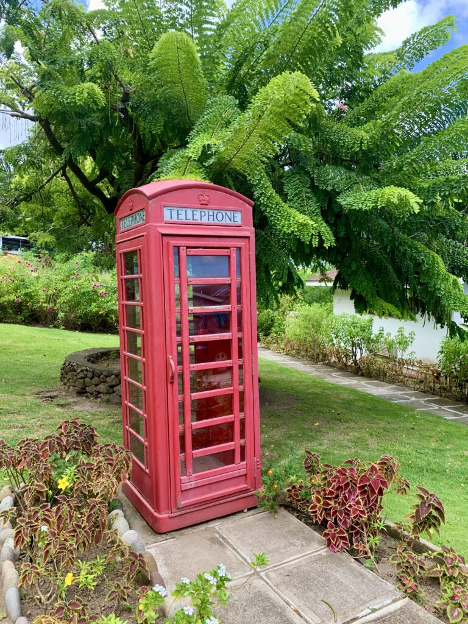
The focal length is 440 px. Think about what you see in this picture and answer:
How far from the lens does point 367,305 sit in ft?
16.3

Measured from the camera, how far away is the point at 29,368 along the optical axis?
905 cm

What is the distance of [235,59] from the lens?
4.47 m

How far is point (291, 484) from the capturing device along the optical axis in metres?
3.49

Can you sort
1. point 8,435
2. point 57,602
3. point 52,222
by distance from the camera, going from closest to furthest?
point 57,602
point 8,435
point 52,222

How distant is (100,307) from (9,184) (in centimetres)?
863

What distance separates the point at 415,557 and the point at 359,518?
39 centimetres

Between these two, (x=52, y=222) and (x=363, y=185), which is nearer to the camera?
(x=363, y=185)

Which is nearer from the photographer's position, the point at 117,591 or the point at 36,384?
the point at 117,591

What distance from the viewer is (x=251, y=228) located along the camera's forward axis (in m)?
3.47

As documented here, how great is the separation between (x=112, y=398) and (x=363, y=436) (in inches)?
154

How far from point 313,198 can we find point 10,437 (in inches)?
168

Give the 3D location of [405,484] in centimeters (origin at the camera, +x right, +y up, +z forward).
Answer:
(121, -122, 311)

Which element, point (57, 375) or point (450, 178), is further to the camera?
point (57, 375)

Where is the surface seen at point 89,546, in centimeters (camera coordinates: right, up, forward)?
(-86, -140, 262)

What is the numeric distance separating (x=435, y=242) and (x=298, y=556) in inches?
143

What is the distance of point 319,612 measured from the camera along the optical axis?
237 centimetres

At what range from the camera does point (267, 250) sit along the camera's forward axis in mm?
4574

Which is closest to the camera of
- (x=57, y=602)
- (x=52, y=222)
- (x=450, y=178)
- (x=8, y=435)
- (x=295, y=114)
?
(x=57, y=602)

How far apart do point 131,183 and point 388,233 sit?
3.57 metres

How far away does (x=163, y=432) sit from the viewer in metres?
3.13

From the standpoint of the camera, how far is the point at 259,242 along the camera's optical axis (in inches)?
183

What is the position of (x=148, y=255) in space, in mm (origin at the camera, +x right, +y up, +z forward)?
(-590, 389, 3031)
